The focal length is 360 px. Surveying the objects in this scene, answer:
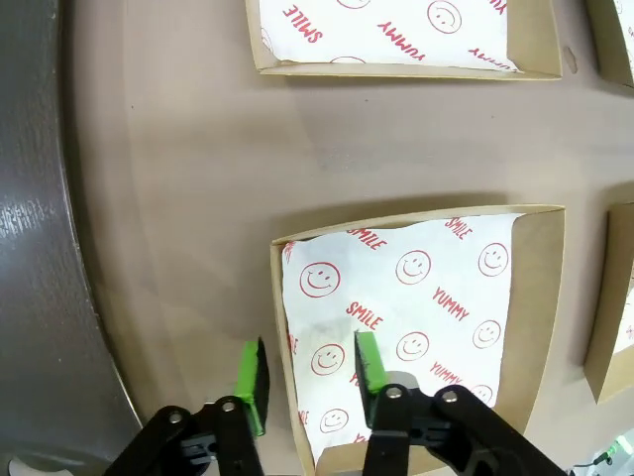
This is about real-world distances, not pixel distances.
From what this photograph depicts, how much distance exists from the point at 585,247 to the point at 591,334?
0.072 meters

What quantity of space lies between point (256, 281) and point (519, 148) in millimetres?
147

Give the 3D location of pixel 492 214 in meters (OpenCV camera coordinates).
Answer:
(0.084, -0.013, 0.157)

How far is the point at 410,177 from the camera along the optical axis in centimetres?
15.8

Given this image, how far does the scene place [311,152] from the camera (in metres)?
0.151

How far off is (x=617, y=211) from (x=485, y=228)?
101 millimetres

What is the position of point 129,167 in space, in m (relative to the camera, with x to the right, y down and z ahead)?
(-0.085, -0.034, 0.145)

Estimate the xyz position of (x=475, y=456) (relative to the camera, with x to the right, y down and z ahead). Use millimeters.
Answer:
(42, 56, 75)

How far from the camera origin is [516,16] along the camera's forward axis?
0.132 m

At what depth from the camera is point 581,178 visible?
166mm

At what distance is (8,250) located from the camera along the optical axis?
14.3 centimetres

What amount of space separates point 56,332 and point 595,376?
33.9 centimetres

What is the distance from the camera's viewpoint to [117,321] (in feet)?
0.532

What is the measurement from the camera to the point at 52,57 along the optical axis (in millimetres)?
123

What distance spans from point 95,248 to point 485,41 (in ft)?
0.706

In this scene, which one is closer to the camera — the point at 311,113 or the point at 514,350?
the point at 311,113

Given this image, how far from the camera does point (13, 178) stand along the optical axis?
135 mm

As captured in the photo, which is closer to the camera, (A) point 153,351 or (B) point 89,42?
(B) point 89,42

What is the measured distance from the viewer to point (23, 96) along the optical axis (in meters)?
0.126

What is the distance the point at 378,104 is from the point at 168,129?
0.305ft
